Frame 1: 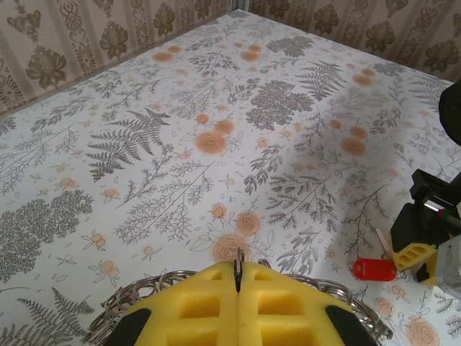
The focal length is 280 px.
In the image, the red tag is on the right.
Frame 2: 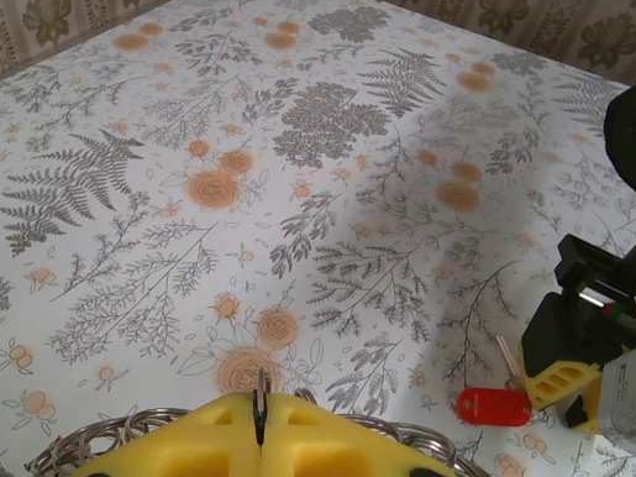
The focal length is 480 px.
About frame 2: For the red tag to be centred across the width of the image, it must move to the left.
